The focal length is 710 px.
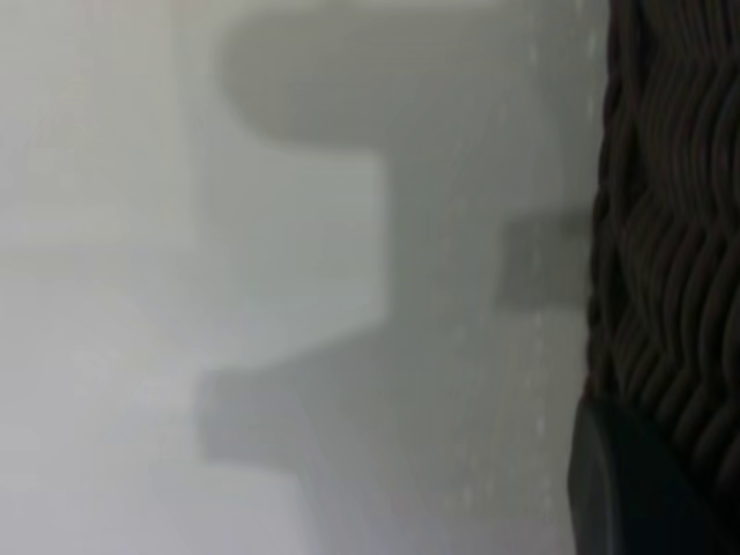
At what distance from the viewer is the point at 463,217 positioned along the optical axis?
0.575 feet

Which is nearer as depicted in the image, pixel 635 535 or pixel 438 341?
pixel 635 535

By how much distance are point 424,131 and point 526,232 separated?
0.036 m

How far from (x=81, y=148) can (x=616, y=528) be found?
0.478 ft

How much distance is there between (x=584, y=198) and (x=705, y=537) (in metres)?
0.105

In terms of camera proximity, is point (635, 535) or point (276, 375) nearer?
point (635, 535)

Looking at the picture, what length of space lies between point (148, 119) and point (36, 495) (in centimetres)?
10.6

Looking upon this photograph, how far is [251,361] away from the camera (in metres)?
0.185

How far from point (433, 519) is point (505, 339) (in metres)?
0.054

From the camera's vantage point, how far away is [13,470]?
0.190 meters

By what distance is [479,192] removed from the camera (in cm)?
17.4

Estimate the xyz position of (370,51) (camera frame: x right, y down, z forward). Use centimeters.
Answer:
(-0.2, -5.5, 16.7)

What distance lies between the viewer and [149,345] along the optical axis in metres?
0.184

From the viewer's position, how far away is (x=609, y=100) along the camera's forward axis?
0.548ft

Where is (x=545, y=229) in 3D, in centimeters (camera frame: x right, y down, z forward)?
(4.1, -1.4, 17.6)

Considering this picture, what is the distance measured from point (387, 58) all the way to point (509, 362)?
0.082 m

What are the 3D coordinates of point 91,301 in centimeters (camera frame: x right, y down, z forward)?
(-7.3, 0.4, 18.1)

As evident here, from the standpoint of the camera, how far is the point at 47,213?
0.175m

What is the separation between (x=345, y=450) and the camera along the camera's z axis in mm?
188

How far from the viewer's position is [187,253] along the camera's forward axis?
0.178 meters
